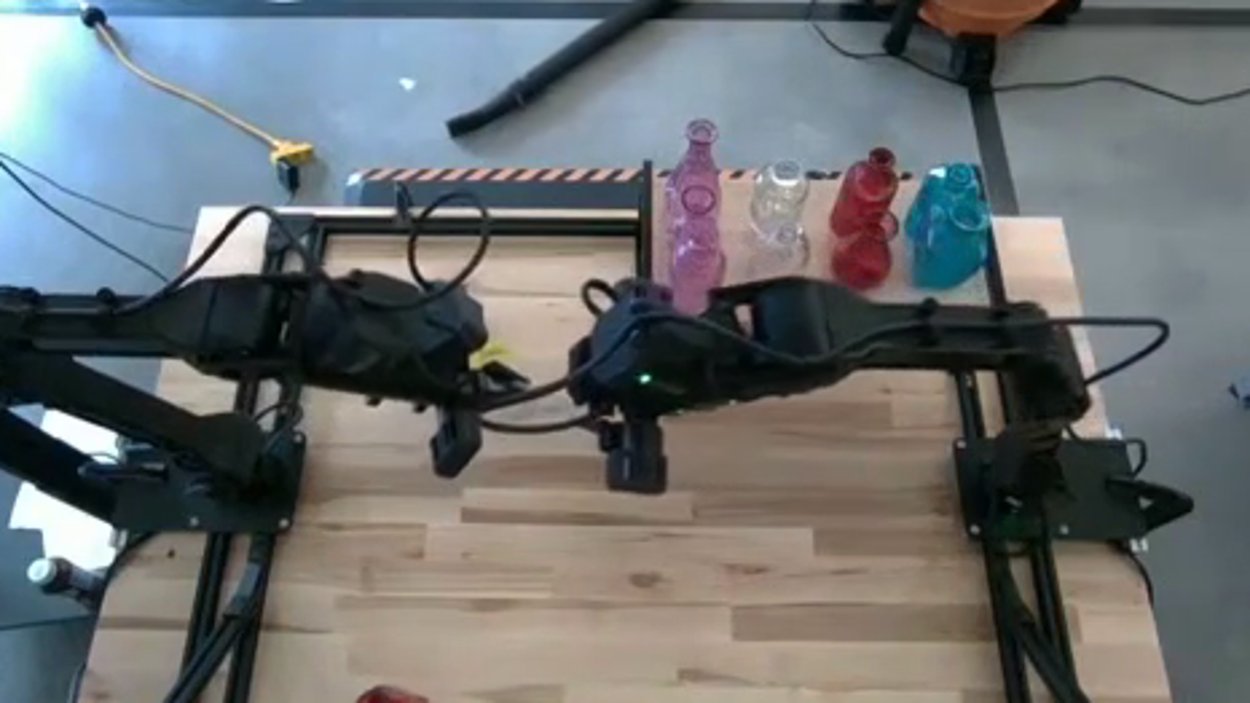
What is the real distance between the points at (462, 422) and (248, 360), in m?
0.164
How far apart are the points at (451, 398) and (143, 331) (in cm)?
23.4
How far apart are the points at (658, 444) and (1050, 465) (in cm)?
43.7
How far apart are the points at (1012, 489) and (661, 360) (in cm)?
53.7
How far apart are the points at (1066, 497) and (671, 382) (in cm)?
57.1
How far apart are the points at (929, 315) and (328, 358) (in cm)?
43.8
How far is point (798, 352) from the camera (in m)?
0.570
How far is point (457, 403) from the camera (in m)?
0.718
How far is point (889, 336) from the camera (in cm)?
59.8
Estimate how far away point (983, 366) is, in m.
0.632
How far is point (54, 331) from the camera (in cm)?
63.5
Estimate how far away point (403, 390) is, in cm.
69.6
